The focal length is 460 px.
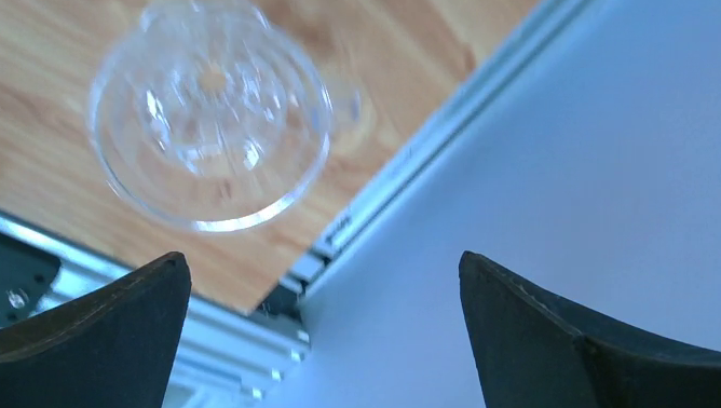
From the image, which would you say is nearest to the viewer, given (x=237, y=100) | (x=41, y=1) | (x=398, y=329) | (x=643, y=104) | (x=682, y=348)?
(x=682, y=348)

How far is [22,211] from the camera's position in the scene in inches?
10.78

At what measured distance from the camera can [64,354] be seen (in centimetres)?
7.1

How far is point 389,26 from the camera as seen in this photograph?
0.284 meters

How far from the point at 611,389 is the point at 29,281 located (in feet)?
1.133

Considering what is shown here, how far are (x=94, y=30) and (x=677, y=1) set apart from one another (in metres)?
0.361

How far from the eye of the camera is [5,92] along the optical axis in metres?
0.237

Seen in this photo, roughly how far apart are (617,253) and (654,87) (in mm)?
112

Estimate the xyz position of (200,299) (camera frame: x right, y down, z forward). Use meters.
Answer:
(-0.126, 0.075, 0.353)

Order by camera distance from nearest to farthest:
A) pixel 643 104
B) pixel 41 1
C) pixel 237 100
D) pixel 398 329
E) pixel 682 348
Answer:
pixel 682 348, pixel 41 1, pixel 237 100, pixel 643 104, pixel 398 329

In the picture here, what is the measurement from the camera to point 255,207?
1.061 ft

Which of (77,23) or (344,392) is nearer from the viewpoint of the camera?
(77,23)

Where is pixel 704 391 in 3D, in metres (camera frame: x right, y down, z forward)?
(0.036, 0.020, 0.051)

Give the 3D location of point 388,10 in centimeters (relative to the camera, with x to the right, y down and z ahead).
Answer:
(1.6, -11.5, 27.8)

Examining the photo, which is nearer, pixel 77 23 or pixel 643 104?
pixel 77 23

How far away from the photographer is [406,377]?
329 mm

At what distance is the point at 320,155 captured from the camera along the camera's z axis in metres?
0.317

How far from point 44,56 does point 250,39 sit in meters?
0.110

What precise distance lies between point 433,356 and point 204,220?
0.185 meters

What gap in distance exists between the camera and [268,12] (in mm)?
258

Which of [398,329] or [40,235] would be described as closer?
[40,235]

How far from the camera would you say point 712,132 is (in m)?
0.266

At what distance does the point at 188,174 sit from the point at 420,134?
0.162m
